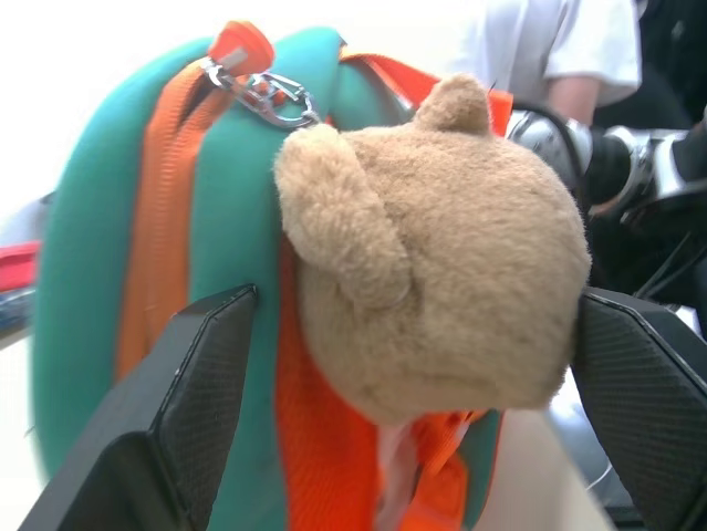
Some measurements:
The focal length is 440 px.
Query: From where the camera stands, is the spot at (135, 81) or the spot at (637, 448) closer?
Result: the spot at (637, 448)
Query: From where the camera stands, is the spot at (451, 468) or the spot at (594, 346) closer?
Result: the spot at (594, 346)
Query: please estimate depth for the spot at (381, 365)
Result: about 0.09 m
Query: distance between the spot at (381, 365) and the spot at (135, 81)?
Result: about 0.09 m
Query: The spot at (381, 225) — depth?
Result: about 0.09 m
Query: Estimate the distance between the camera and the spot at (542, 185).
Result: about 0.09 m
